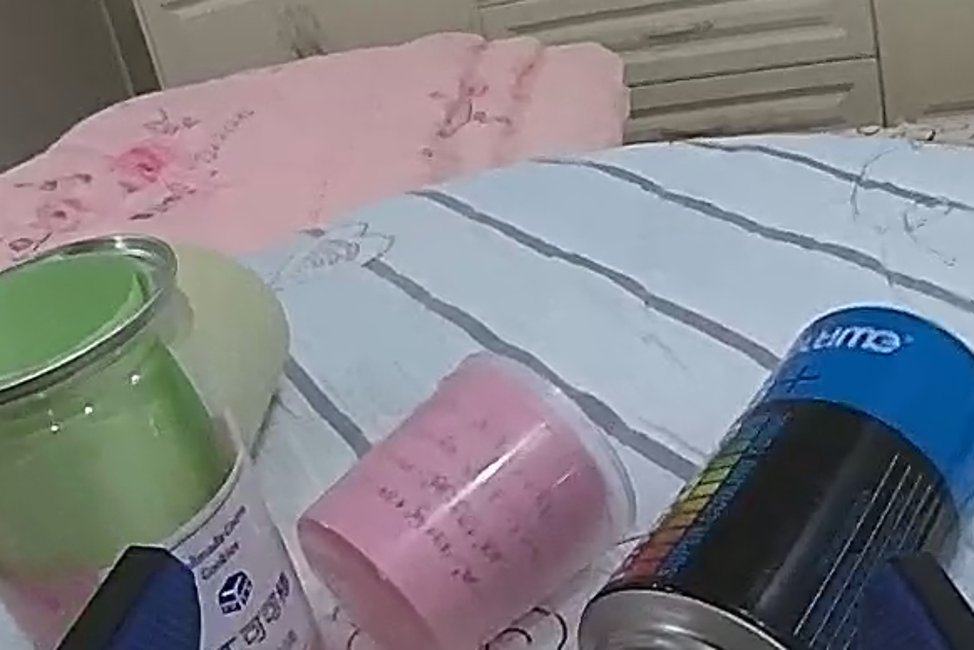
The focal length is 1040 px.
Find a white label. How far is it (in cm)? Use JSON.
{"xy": [258, 627], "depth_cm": 21.3}
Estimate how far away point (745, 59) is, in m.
2.041
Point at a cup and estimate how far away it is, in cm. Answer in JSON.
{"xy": [491, 498], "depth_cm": 24.9}
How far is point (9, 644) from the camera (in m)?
0.300
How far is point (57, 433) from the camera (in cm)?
17.6
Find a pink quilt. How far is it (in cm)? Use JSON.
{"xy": [250, 158], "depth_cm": 128.3}
